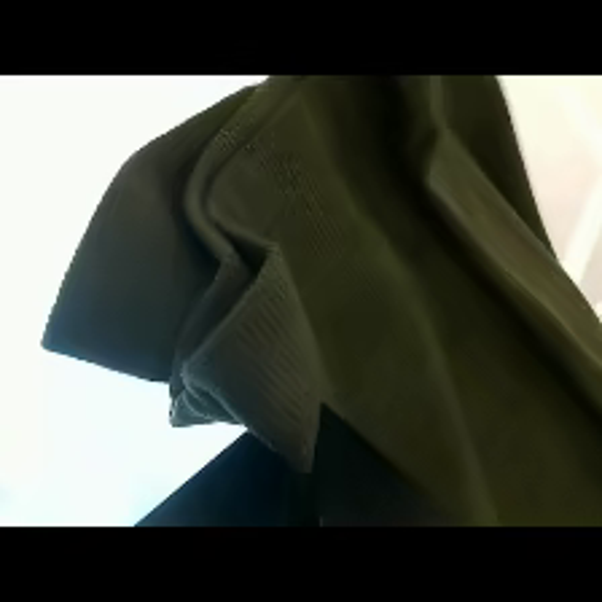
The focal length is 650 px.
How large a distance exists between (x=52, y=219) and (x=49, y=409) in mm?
60

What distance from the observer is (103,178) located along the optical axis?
8.40 inches

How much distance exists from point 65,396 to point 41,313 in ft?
0.091

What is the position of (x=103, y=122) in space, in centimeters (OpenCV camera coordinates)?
(-5.9, -6.3, 21.4)

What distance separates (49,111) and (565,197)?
0.274 m

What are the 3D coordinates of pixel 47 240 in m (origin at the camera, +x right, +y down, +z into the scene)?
(-0.073, -0.022, 0.201)

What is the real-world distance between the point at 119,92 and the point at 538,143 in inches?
9.13

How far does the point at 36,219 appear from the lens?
0.654 feet

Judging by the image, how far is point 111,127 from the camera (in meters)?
0.215

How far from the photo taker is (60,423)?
0.669 feet

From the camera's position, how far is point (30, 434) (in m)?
0.195

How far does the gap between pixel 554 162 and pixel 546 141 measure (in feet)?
0.041

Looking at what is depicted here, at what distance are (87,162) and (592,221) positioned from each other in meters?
0.285

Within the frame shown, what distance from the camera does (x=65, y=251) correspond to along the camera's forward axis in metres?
0.205

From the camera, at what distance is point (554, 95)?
0.360 metres

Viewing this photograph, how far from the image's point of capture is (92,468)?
208 millimetres

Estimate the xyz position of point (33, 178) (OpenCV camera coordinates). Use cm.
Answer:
(-7.6, -4.1, 20.0)

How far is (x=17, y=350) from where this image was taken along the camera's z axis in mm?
198
